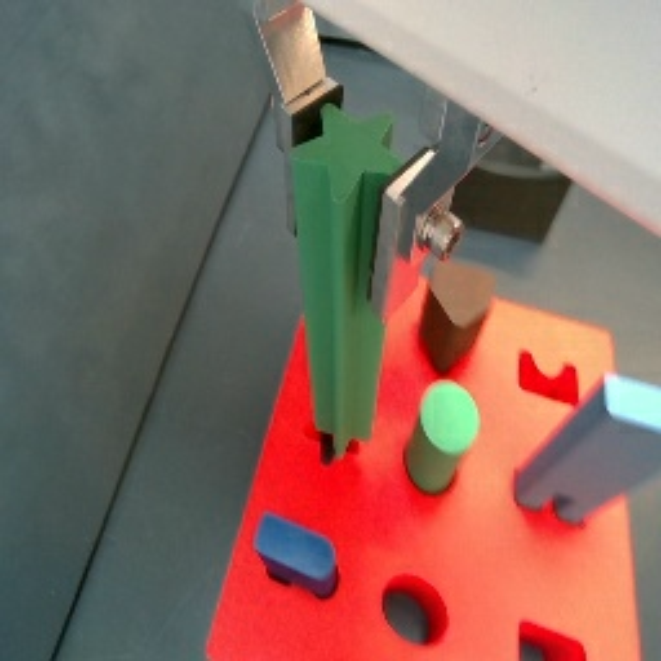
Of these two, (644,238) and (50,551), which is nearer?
(50,551)

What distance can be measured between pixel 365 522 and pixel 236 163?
321 millimetres

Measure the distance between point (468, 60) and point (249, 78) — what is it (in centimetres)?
46.6

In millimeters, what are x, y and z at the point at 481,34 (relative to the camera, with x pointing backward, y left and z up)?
(-66, -26, 37)

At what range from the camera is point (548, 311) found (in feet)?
1.222

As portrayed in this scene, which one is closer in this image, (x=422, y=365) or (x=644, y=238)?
(x=422, y=365)

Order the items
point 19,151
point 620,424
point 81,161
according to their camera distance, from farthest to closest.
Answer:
point 81,161 > point 19,151 > point 620,424

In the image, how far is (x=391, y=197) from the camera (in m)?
0.108

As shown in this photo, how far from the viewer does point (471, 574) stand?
0.236m

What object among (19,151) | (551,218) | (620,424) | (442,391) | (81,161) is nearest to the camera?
(620,424)

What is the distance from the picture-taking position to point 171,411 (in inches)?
13.18

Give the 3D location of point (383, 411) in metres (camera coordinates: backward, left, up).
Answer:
(-0.279, -0.042, -0.040)

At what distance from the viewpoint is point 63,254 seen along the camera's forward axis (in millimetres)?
301

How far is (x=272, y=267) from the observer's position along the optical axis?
397 millimetres

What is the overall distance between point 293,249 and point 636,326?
1.063ft

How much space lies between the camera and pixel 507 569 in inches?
9.33

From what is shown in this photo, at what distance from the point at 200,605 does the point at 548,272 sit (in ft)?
1.230

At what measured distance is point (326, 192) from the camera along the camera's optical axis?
0.413ft

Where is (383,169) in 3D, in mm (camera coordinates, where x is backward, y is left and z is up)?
(-121, -18, 37)

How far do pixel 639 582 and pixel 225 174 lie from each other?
43.9 centimetres

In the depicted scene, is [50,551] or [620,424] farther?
[50,551]

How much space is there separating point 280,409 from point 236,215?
0.675ft

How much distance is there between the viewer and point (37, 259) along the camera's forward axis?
0.288 meters
